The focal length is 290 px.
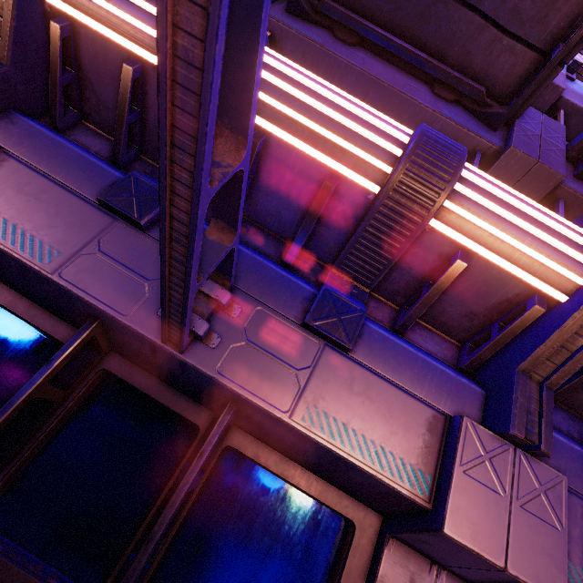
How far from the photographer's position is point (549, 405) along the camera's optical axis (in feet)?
7.07

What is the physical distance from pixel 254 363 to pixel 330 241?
4.12 ft

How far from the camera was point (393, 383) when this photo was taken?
2260 millimetres

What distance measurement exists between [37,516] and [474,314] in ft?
11.8

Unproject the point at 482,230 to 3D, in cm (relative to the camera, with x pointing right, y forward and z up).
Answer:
(141, 215, 45)

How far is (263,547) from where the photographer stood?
2205 mm

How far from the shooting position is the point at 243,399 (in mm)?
1982

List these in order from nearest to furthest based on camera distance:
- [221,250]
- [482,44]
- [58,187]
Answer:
[221,250] < [58,187] < [482,44]

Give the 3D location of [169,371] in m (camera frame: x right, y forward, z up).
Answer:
(-0.91, 2.18, -0.59)

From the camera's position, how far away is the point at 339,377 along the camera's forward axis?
2.18 metres

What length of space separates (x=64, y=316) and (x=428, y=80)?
18.6 ft

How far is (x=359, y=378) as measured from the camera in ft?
7.25

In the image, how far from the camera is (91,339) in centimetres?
222

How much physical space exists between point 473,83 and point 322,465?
5.43 metres

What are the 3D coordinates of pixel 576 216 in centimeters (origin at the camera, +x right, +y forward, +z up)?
(426, 437, 113)

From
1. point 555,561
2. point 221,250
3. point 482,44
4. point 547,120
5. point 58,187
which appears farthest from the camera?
point 547,120

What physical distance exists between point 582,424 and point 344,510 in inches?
92.5

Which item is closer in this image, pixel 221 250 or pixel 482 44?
pixel 221 250

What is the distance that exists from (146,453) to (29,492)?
74 centimetres

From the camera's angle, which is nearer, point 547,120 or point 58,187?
point 58,187

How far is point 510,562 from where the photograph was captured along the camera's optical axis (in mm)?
1784

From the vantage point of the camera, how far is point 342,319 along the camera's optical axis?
7.45 ft

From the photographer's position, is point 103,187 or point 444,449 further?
point 103,187
